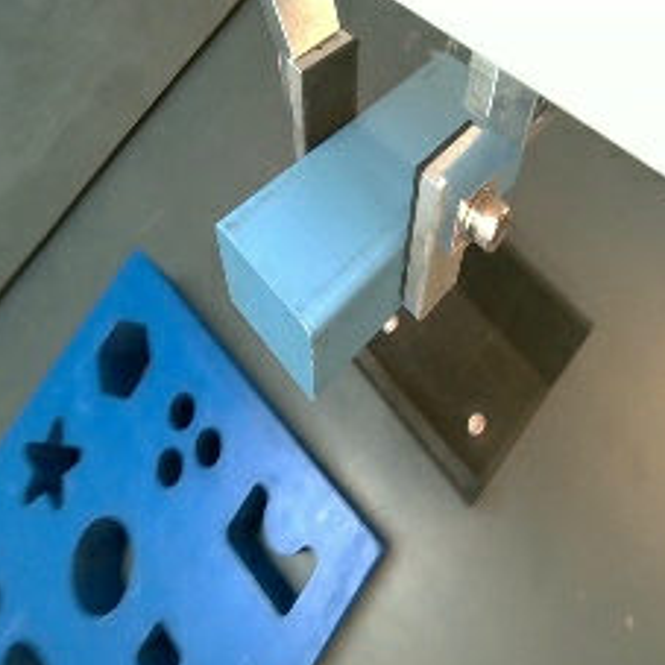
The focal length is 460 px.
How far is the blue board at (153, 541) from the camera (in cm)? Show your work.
True span: about 23.6 cm
Edges: (7, 437), (315, 656)
Span in pixels = sqrt((315 - 7)^2 + (656 - 437)^2) = 378 px
Depth = focal length * true span / span in pixels = 460 * 23.6 / 378 = 28.7 cm
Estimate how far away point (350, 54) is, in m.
0.141
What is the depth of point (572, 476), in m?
0.279
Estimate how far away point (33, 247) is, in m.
0.401
